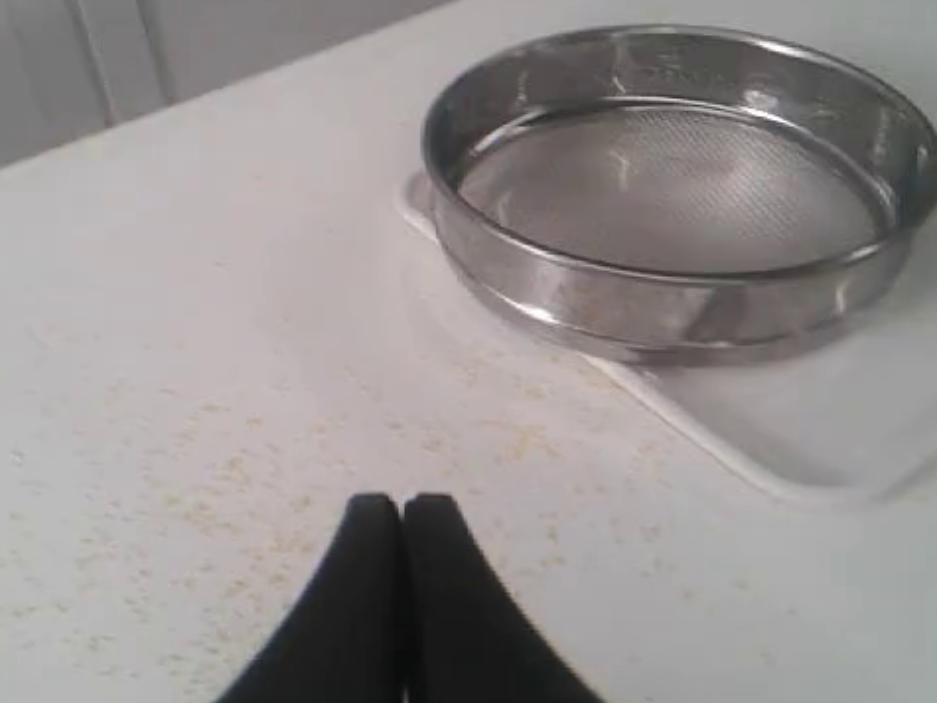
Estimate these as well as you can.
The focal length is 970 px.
Between the white tray at column 837, row 423 and the sieve at column 685, row 196, the closer to the fingers is the white tray.
